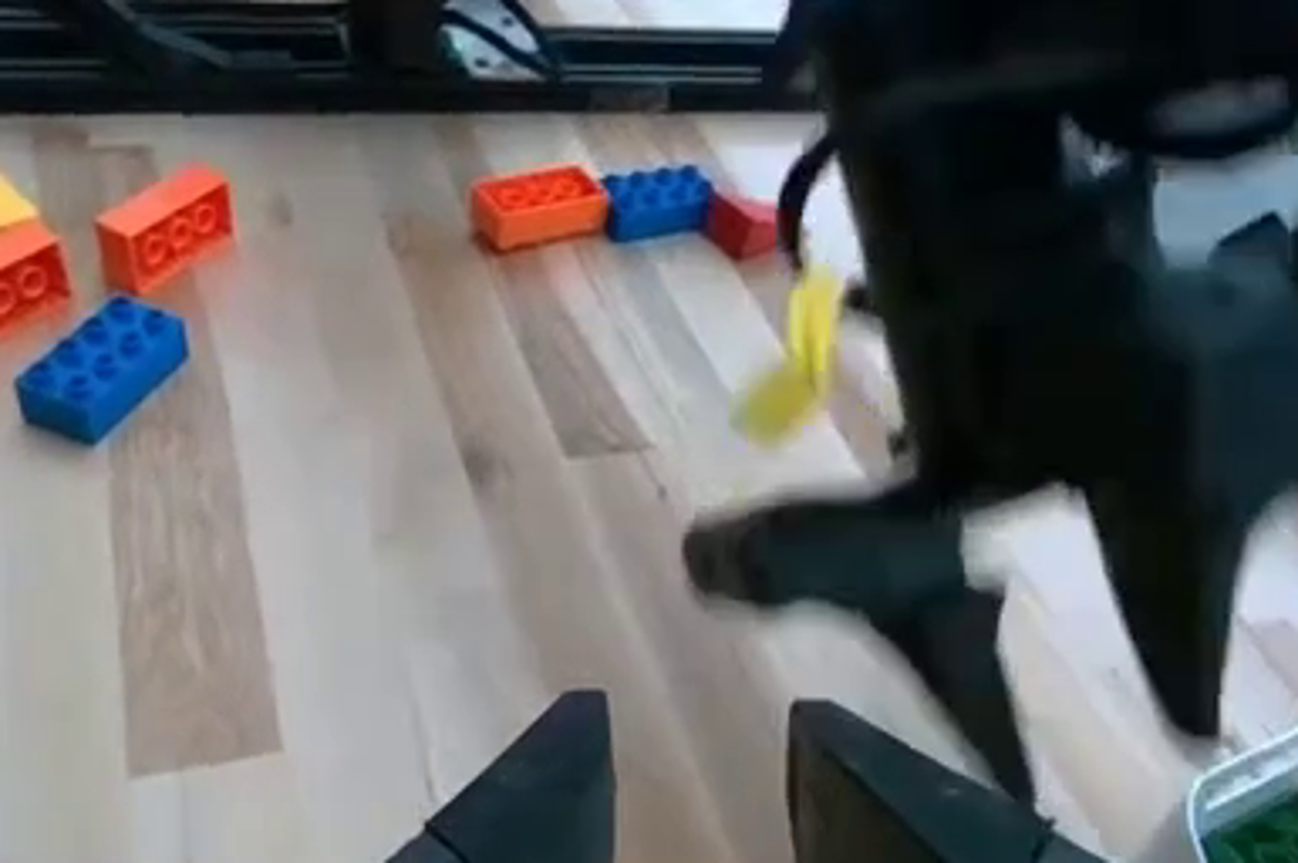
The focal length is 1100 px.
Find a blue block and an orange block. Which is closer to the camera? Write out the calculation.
Blue block: at (109, 362), depth ≈ 42.8 cm
Orange block: at (170, 224), depth ≈ 48.9 cm
Compare the depths: 42.8 < 48.9
Closer: blue block
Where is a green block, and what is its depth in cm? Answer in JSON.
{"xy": [1286, 854], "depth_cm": 35.3}
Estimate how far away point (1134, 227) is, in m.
0.241
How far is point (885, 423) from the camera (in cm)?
51.5
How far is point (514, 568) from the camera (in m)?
0.418
